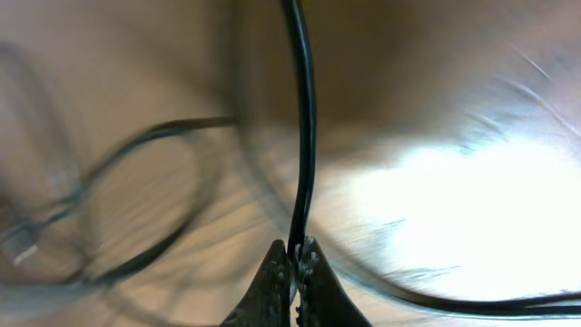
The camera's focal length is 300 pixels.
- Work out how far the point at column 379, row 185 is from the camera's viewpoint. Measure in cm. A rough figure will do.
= 12
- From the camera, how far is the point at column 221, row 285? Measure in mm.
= 177
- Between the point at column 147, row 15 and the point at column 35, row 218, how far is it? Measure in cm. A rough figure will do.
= 20
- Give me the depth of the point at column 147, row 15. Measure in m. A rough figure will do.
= 0.12
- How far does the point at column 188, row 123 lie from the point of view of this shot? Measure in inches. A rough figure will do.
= 5
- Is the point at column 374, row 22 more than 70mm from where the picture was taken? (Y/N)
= Y
